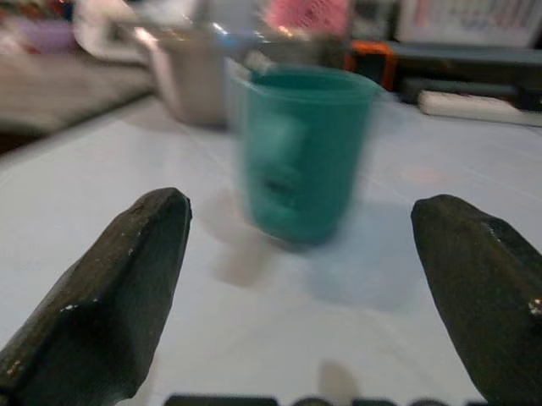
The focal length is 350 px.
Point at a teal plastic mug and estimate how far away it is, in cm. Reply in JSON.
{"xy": [300, 152], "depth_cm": 16.8}
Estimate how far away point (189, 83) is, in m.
0.382
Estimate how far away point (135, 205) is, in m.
0.084
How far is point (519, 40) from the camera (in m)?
0.568
